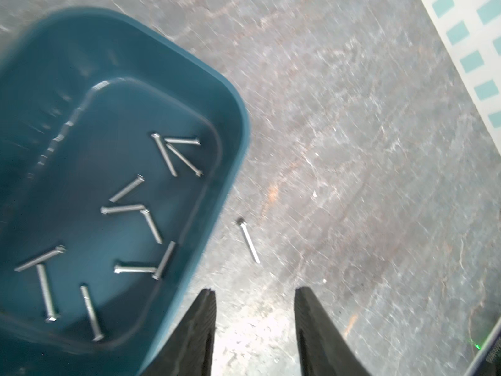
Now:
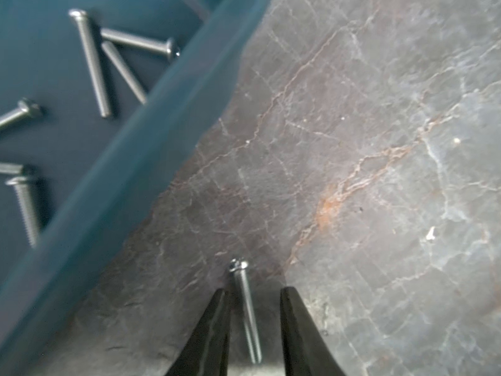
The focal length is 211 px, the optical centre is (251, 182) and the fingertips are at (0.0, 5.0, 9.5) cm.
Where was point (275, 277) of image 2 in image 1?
[257, 227]
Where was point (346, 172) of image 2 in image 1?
[277, 177]
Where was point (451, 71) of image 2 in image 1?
[309, 127]
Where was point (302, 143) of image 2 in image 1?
[257, 169]
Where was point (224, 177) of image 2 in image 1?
[229, 190]
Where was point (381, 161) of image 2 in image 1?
[289, 169]
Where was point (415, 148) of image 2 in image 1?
[301, 161]
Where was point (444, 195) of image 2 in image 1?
[316, 177]
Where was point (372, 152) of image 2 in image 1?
[285, 166]
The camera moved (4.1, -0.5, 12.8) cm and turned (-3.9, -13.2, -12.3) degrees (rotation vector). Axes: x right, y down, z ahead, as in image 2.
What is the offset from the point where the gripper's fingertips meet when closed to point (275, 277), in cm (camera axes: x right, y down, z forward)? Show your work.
Match in image 1: (257, 227)
Lens distortion: small
Corrected for the turn = (257, 227) rotated by (3.9, 13.2, 12.3) degrees = (298, 219)
Shift in y = 219 - 277 = -58 px
Pixels from centre = 219 - 182 = 37 px
Depth = (focal length * move down - pixels from centre * move ahead) / shift = (211 * (-0.5) - 37 * 12.8) / (-58) = (-105.5 - 473.6) / (-58) = -579.1 / (-58) = 10.0 cm
Right of the camera ~ 1.1 cm
Down from the camera ~ 4.2 cm
Offset = (right, down, depth) - fingertips = (1.1, 4.2, 10.0) - (0.0, 5.0, 9.5) = (1.1, -0.8, 0.5) cm
If I closed now, would that point be between the fingertips? maybe
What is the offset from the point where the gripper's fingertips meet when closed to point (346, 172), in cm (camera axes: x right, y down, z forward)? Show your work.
Match in image 1: (277, 177)
Lens distortion: small, but non-square pixels can throw off triangulation
Depth by eye ~ 10.4 cm
Right of the camera = (x - centre x) * depth / focal length = (346 - 251) * 10.4 / 211 = 4.7 cm
Down from the camera = (y - centre y) * depth / focal length = (172 - 182) * 10.4 / 211 = -0.5 cm
Offset = (right, down, depth) - fingertips = (4.7, -0.5, 10.4) - (0.0, 5.0, 9.5) = (4.7, -5.5, 0.9) cm
If I closed now, would that point be between the fingertips? no
